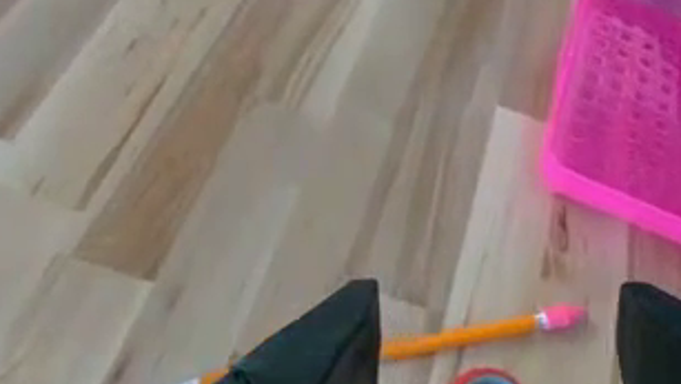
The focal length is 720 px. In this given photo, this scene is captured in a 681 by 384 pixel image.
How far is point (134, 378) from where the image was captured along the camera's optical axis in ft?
1.046

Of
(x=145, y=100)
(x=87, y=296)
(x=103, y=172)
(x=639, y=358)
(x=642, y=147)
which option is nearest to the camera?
(x=639, y=358)

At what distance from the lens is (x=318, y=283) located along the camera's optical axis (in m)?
0.354

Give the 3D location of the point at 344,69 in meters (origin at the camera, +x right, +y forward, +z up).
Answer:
(0.004, 0.431, 0.072)

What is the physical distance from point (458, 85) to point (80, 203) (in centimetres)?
22.0

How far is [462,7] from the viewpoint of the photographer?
47.7 cm

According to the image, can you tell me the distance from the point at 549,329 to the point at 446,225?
3.00 inches

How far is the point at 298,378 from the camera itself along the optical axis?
0.244ft

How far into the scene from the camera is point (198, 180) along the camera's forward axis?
1.232ft

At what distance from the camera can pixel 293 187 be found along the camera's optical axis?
382 millimetres

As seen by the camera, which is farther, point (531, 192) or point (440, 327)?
point (531, 192)

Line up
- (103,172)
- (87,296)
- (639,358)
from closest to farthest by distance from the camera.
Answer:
(639,358) < (87,296) < (103,172)

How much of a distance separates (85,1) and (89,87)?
0.207 ft

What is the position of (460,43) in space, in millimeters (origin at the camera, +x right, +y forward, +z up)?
(78, 459, 96)

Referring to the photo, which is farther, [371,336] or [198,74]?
[198,74]

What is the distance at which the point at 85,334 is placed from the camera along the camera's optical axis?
327 millimetres

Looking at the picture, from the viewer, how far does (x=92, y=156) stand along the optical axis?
1.231 feet

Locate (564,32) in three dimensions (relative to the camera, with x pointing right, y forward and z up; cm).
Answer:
(15.5, 48.2, 11.1)

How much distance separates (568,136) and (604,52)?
0.086 m

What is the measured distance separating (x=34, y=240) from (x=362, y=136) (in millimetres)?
169

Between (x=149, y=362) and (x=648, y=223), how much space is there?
264mm

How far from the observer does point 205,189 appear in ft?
1.226

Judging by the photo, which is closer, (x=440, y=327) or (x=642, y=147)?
(x=440, y=327)
